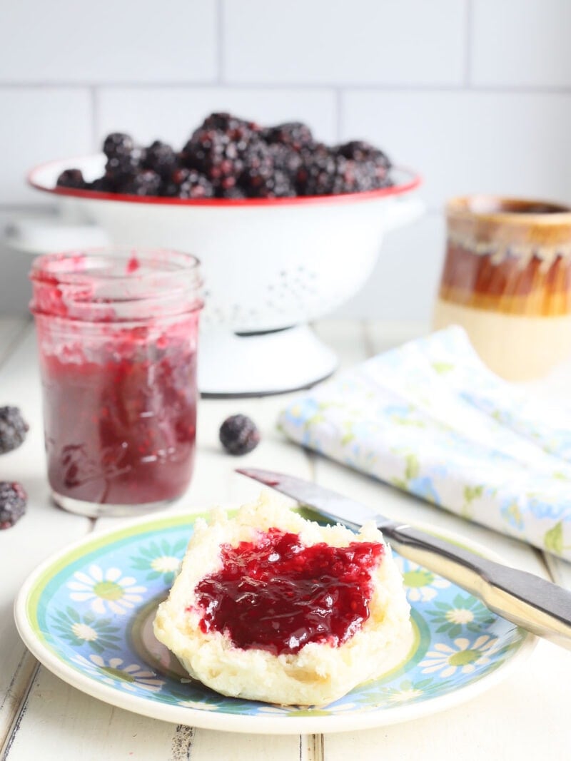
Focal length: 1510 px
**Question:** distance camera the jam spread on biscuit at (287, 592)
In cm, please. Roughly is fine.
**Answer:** 50 centimetres

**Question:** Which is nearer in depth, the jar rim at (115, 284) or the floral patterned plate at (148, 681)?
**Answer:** the floral patterned plate

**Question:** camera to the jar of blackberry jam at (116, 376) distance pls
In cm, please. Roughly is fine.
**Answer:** 61 centimetres

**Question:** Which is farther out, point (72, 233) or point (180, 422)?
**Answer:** point (72, 233)

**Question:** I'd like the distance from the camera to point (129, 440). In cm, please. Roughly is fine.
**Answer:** 62 centimetres

